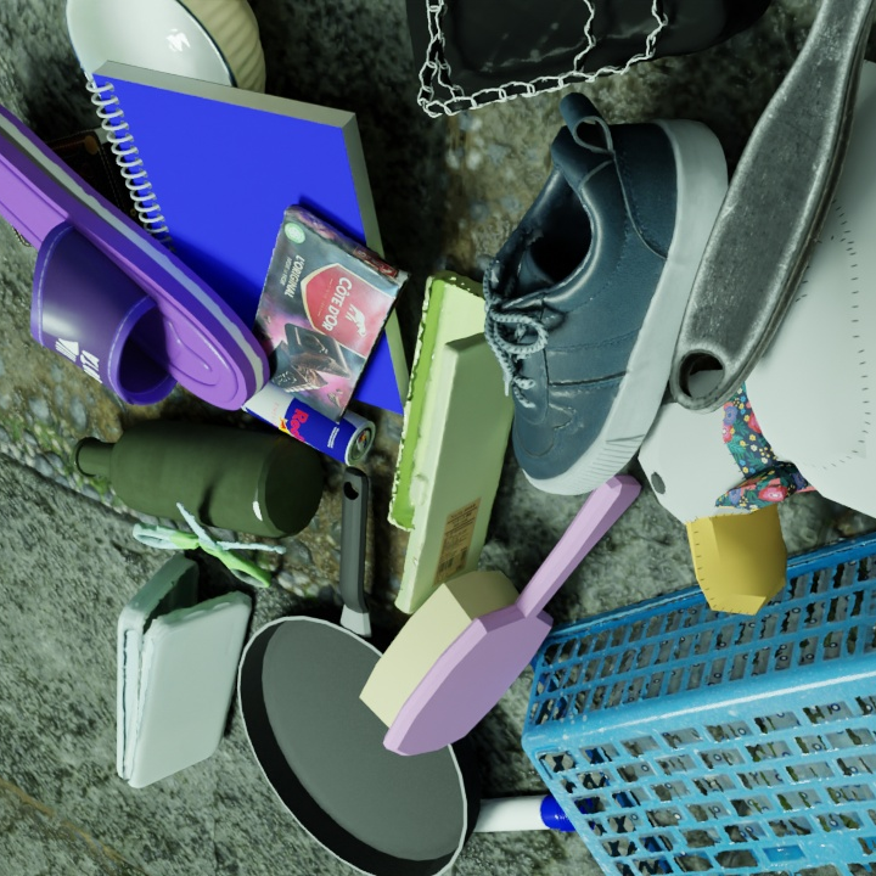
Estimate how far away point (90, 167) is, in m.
0.762
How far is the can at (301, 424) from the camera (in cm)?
73.8
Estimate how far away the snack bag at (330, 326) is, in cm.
64.9
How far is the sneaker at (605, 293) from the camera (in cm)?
54.5
